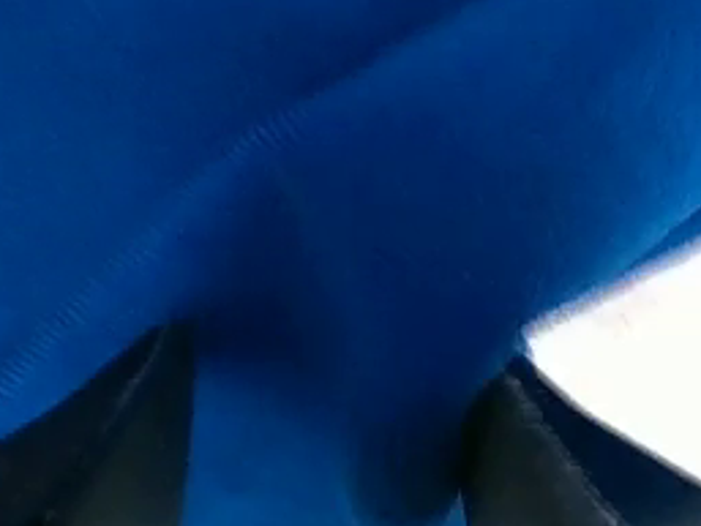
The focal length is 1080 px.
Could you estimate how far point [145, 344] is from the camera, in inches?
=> It's roughly 5.3 in from the lens.
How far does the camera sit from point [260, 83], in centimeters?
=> About 14.5 cm.
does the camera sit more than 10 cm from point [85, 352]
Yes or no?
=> Yes.
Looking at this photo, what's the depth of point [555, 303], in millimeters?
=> Somewhere near 143 mm.
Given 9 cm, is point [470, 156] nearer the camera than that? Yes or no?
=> No.
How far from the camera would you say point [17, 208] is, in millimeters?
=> About 154 mm from the camera.
